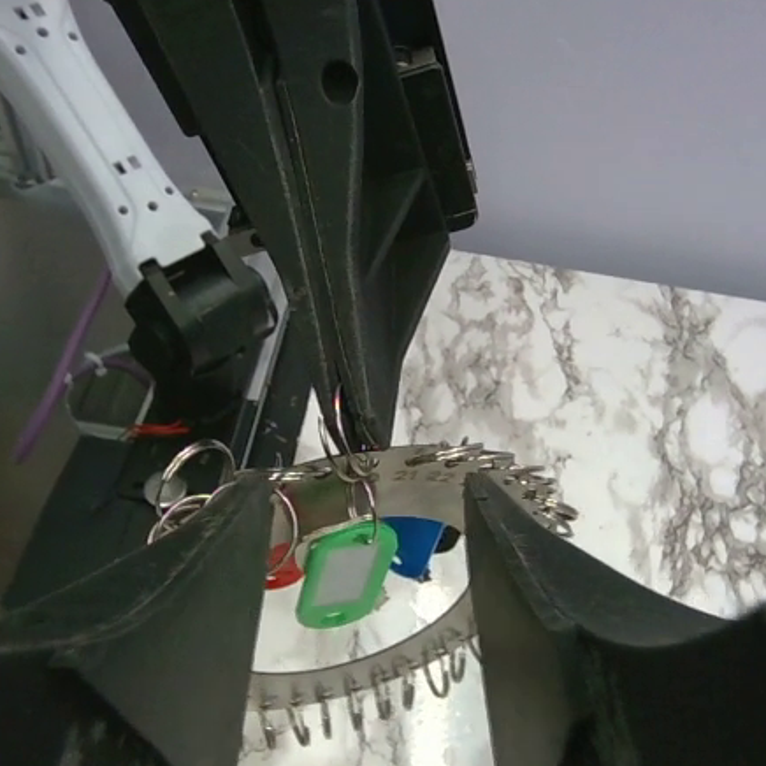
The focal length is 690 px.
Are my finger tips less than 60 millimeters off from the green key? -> yes
